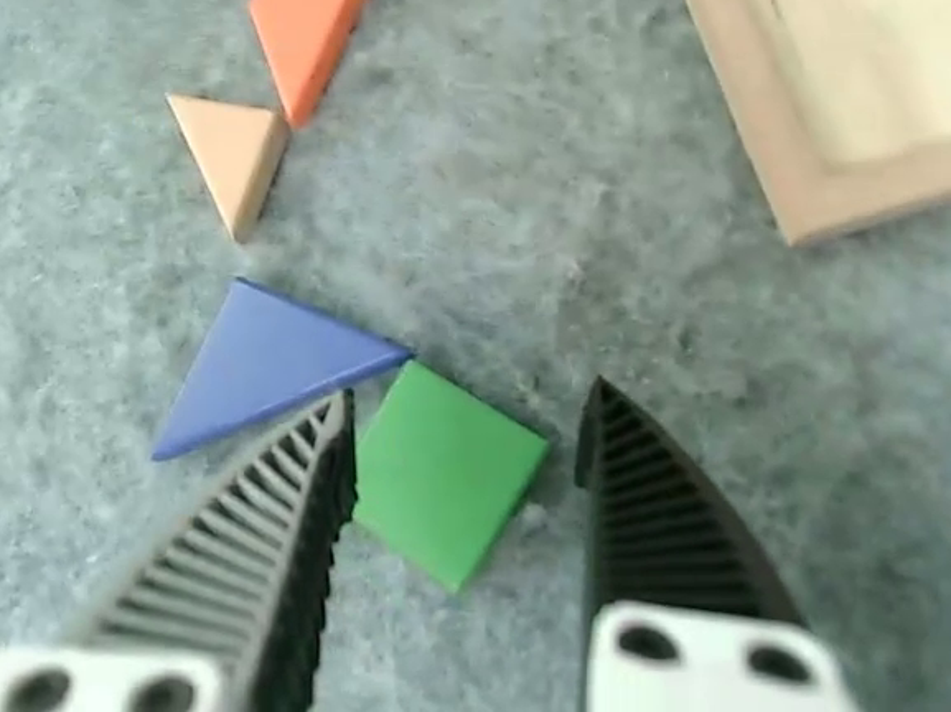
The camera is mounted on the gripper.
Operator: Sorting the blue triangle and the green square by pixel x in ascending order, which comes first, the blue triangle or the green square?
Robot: the blue triangle
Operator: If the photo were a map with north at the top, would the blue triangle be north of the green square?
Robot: yes
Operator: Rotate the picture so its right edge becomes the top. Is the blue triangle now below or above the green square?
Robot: below
